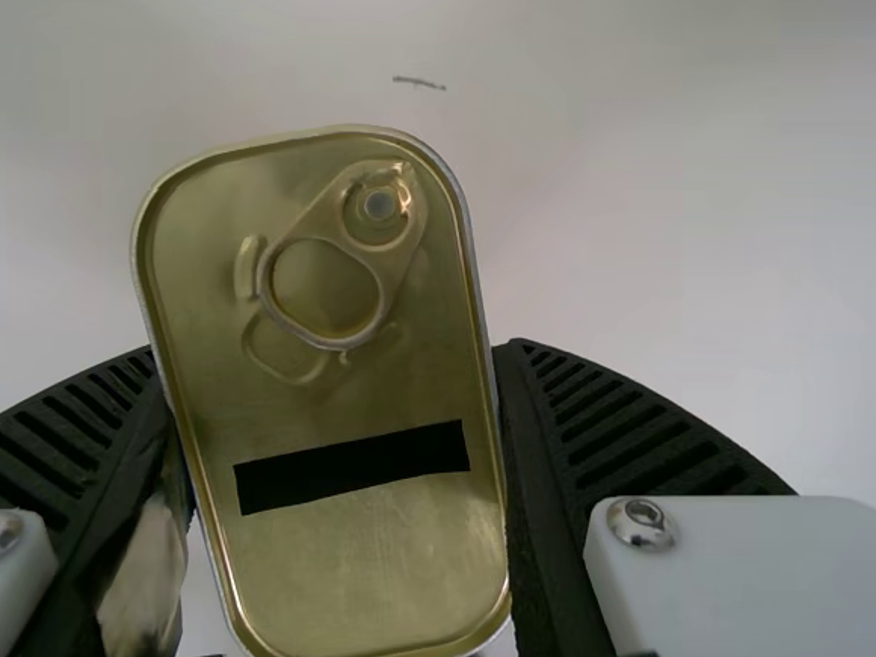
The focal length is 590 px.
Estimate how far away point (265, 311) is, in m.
0.099
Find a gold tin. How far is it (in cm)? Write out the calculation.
Location: (333, 416)
Endpoints: (180, 437), (491, 374)
Span in pixels = sqrt((491 - 180)**2 + (437 - 374)**2) = 317 px
True span ~ 5.5 cm
Distance = focal length * true span / span in pixels = 590 * 5.5 / 317 = 10.2 cm
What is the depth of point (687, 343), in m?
0.274
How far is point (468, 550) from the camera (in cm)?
10.8
